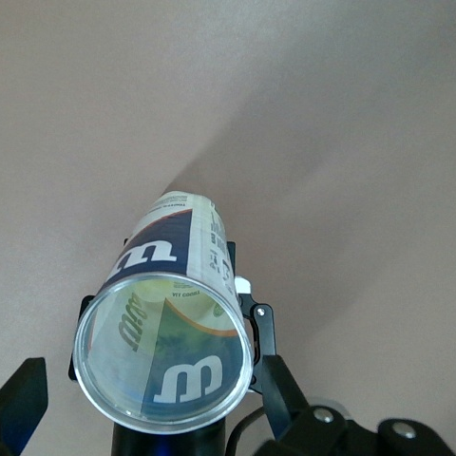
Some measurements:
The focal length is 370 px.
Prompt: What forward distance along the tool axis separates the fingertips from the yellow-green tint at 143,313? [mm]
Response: Roughly 17 mm ahead of the tips.

